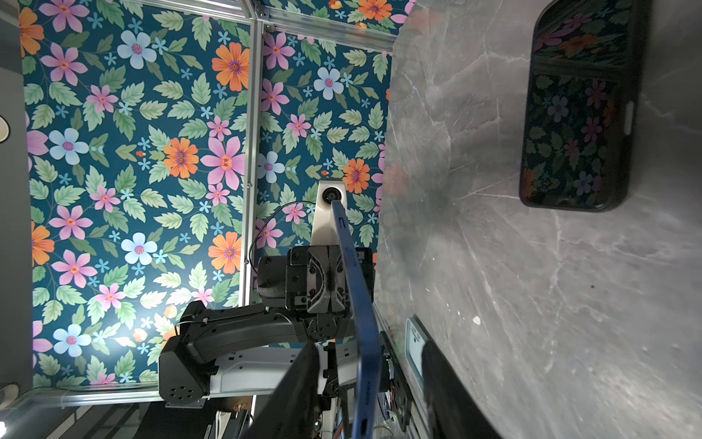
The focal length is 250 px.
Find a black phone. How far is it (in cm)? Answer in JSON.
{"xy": [591, 35], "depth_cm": 16.5}
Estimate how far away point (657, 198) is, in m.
0.132
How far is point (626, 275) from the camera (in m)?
0.144
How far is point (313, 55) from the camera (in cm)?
74.3
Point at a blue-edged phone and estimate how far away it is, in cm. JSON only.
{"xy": [362, 307], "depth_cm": 9.5}
